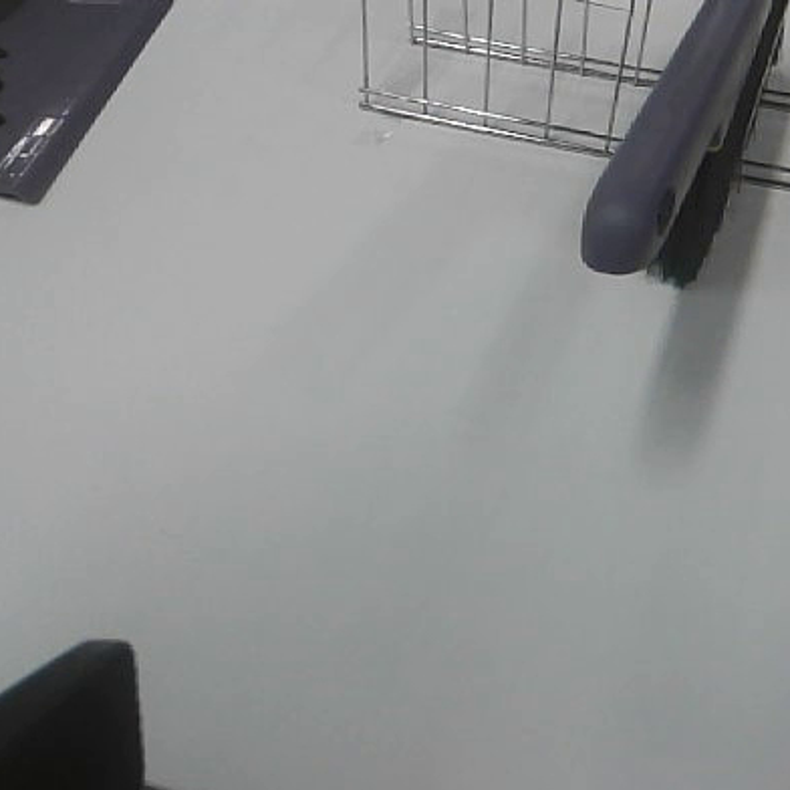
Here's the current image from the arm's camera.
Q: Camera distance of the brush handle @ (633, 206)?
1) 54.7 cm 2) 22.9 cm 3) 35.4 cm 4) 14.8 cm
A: 3) 35.4 cm
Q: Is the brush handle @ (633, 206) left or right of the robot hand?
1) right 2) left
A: 1) right
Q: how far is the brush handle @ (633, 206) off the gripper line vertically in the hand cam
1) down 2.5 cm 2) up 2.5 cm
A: 2) up 2.5 cm
